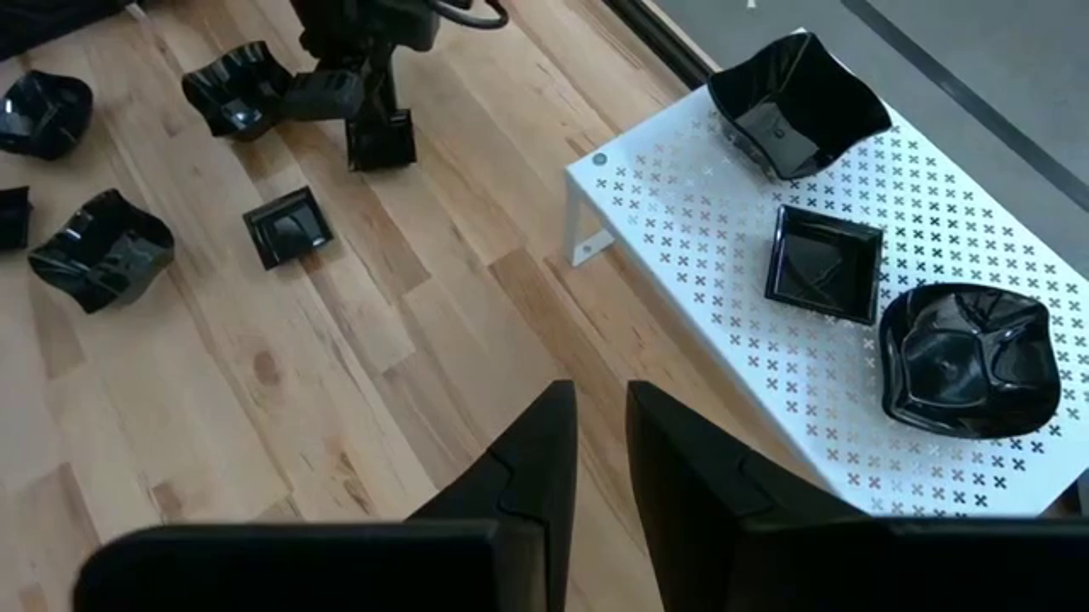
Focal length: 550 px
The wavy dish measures 8.5 cm across.
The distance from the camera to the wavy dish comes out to 36.4 cm.
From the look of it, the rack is 34.2 cm from the camera.
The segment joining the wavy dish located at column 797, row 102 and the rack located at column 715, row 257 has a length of 12.3 cm.
